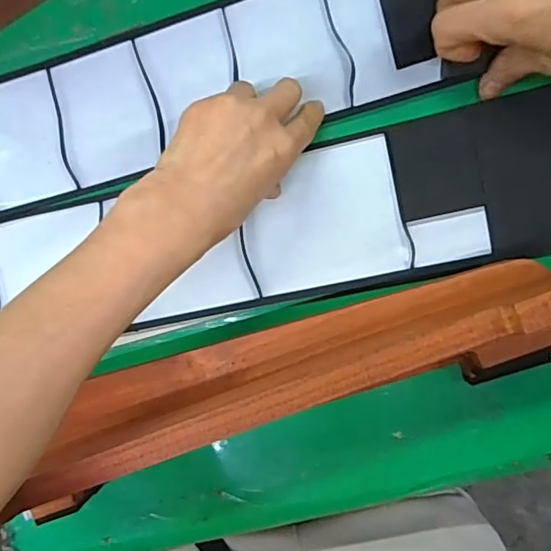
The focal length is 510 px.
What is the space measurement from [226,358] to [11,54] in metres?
0.275

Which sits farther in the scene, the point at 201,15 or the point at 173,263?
the point at 201,15

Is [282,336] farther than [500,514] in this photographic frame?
No

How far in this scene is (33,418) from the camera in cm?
19.5

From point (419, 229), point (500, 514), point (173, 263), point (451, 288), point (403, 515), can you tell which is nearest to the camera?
point (173, 263)

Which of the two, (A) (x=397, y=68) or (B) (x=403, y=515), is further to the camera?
(B) (x=403, y=515)

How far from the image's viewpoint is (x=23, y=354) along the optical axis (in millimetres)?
200

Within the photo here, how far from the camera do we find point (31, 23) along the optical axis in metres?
0.365

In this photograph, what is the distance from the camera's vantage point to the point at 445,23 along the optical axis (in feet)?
0.984

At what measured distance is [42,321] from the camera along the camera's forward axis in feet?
0.683

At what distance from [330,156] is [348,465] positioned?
0.212 meters

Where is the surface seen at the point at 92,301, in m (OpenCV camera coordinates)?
(-0.081, 0.012, 0.217)

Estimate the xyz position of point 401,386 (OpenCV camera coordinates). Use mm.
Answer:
(84, 77, 362)

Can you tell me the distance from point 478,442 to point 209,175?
0.800 feet

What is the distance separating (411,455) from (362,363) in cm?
13.7

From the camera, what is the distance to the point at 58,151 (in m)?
0.356

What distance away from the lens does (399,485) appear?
1.161 feet

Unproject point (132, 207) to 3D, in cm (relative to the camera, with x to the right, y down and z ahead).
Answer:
(-7.0, -3.2, 24.3)

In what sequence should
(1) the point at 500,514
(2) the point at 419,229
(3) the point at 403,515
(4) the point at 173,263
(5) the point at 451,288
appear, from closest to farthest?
1. (4) the point at 173,263
2. (5) the point at 451,288
3. (2) the point at 419,229
4. (3) the point at 403,515
5. (1) the point at 500,514

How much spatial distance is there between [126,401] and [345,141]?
220 mm

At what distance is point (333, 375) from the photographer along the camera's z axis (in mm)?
255

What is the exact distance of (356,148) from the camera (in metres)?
0.350

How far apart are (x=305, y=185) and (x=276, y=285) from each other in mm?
69
